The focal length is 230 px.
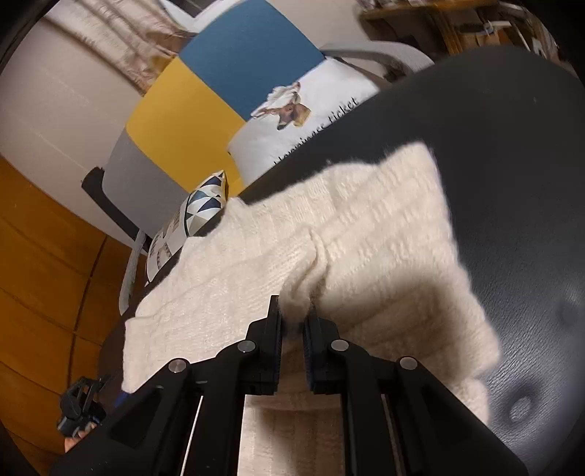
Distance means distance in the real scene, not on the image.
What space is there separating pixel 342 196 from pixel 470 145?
126mm

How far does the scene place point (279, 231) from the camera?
20.1 cm

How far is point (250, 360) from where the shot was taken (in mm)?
76

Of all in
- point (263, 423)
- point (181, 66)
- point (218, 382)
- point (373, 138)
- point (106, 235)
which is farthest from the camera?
point (106, 235)

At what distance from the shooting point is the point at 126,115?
791mm

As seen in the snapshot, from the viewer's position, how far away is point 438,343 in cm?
8.1

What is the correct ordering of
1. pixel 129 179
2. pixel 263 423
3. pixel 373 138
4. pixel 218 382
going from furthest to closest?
pixel 129 179 → pixel 373 138 → pixel 263 423 → pixel 218 382

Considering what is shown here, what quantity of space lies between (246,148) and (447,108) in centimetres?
58.3

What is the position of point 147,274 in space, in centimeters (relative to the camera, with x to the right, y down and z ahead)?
(-59.1, 12.1, 80.3)

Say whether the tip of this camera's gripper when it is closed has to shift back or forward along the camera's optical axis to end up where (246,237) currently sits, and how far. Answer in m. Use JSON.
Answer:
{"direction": "forward", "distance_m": 0.100}

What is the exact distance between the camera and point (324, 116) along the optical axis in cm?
50.9

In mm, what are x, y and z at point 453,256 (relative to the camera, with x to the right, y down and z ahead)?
(84, 5, 93)

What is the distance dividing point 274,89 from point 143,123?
1.808 feet

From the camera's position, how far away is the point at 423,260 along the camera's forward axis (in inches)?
3.94

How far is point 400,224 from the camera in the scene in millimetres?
118

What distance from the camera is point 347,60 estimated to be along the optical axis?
1.608 feet

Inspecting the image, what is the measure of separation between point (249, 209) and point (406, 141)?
17.8 cm

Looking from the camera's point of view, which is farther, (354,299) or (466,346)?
(354,299)

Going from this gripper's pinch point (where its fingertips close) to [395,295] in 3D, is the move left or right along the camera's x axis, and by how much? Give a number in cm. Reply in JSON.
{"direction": "right", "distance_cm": 5.3}

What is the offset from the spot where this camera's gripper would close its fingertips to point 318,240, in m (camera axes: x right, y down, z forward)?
(0.019, -0.040, 0.025)

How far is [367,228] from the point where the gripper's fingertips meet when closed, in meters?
0.066

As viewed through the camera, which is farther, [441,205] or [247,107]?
[247,107]

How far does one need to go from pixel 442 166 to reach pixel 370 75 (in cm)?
52.0

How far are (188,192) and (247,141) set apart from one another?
0.405 meters

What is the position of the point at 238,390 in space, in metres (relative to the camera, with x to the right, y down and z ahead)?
(-0.016, 0.046, 0.060)

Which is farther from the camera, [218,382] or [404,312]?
[404,312]

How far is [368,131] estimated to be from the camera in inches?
8.58
